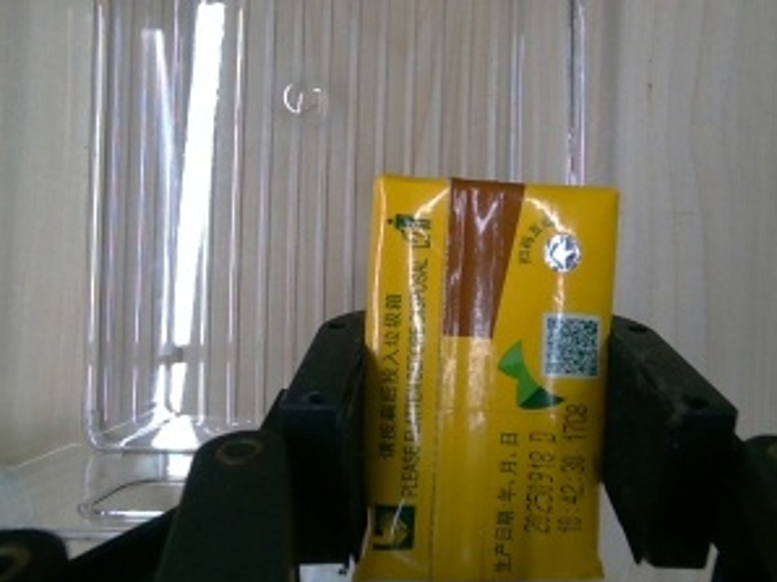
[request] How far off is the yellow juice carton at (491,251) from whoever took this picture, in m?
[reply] 0.074 metres
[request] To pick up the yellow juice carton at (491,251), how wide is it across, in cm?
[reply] 3.2 centimetres
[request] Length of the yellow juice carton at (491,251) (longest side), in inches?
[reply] 2.1 inches
